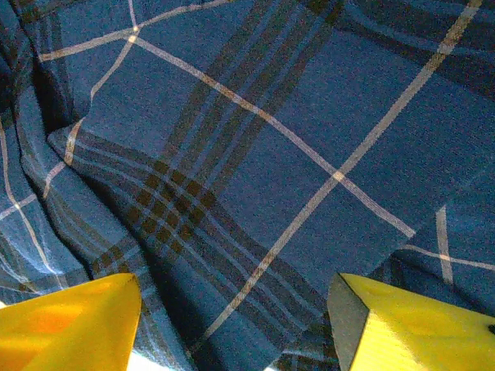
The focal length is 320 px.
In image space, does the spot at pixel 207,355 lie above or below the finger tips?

below

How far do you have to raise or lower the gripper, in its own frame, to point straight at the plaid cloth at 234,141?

2.2cm up

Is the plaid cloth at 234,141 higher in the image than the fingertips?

yes

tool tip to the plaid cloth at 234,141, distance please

6.8cm

